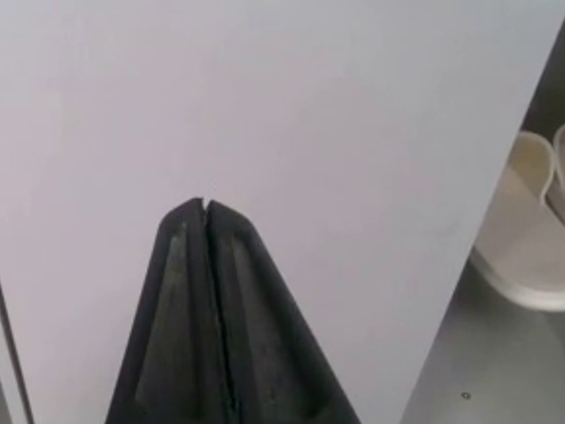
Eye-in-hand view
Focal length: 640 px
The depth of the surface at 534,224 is 44.7 cm.
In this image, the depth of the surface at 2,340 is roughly 31.4 cm.
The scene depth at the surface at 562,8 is 27.2 cm.
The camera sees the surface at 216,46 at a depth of 24.6 cm.
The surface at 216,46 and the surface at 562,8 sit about 12.9 cm from each other.
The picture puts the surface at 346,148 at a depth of 28.9 cm.
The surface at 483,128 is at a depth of 29.9 cm.
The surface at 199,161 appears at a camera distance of 27.6 cm.
